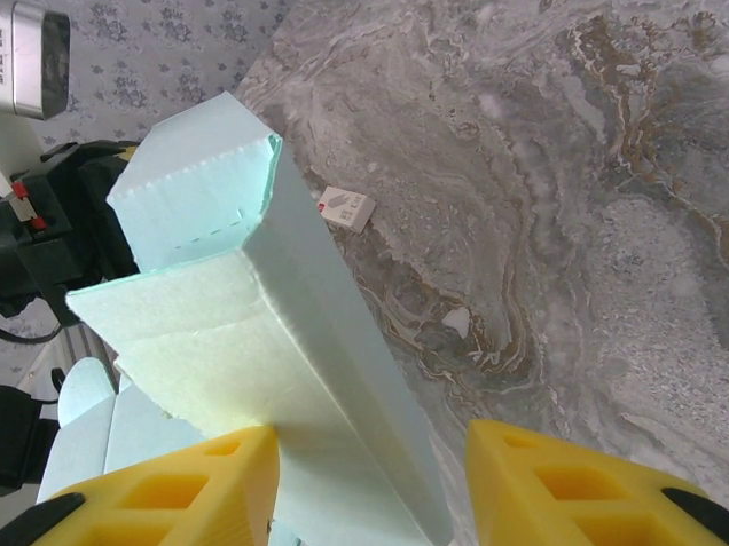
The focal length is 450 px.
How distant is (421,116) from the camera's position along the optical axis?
1.314ft

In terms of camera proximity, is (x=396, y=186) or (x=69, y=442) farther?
(x=396, y=186)

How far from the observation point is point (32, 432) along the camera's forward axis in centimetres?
43.0

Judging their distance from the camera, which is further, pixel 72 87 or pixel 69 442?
pixel 72 87

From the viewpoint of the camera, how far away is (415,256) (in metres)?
0.342

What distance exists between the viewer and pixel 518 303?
11.03 inches

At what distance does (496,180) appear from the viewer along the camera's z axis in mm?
326

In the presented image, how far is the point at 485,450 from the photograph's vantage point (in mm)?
79

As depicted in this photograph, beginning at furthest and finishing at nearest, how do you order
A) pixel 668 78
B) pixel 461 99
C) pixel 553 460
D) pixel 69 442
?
pixel 461 99, pixel 668 78, pixel 69 442, pixel 553 460

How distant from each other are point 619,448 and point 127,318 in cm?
23.5

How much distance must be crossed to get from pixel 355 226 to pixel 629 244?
0.669 ft

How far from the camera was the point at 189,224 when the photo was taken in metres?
0.095

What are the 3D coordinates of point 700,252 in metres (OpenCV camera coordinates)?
(0.177, -0.011, 0.233)

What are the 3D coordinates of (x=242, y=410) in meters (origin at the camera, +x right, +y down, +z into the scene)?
(-0.024, 0.027, 0.088)

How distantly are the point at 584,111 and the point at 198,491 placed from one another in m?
0.328

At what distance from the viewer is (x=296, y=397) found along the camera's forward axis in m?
0.084

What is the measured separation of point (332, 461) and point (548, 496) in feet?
0.161

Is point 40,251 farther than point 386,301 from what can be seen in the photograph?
No

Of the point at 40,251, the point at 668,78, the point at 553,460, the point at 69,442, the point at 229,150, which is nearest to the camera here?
the point at 553,460

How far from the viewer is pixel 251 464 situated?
7.7 cm

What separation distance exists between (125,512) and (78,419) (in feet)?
0.793

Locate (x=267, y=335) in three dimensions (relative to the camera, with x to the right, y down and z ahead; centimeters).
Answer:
(-1.6, 1.1, 7.5)
